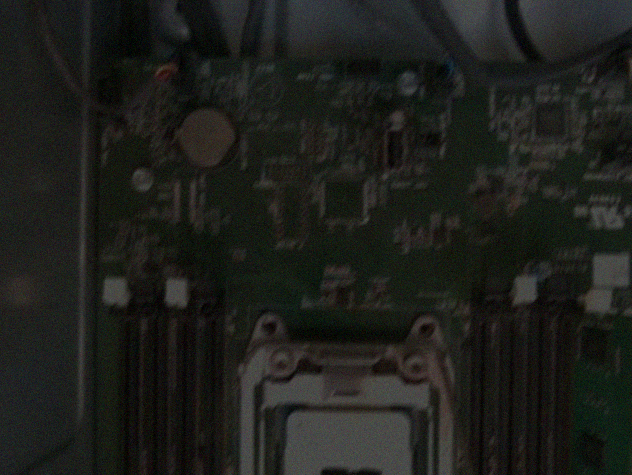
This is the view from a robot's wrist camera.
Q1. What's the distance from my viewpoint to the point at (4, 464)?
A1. Maybe 143 mm.

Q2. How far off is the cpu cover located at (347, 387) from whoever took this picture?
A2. The cpu cover located at (347, 387) sits about 187 mm away.

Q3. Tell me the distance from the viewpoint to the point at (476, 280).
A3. Roughly 196 mm from the viewpoint.

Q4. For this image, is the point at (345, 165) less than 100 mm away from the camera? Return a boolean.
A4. false

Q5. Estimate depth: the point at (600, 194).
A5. The camera is 198 mm from the point at (600, 194).

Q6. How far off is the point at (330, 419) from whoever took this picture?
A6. Roughly 185 mm from the viewpoint.

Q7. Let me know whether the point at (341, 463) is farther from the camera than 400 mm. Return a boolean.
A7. false

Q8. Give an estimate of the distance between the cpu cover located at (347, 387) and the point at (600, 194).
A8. Close to 114 mm.

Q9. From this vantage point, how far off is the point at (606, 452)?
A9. Approximately 167 mm.

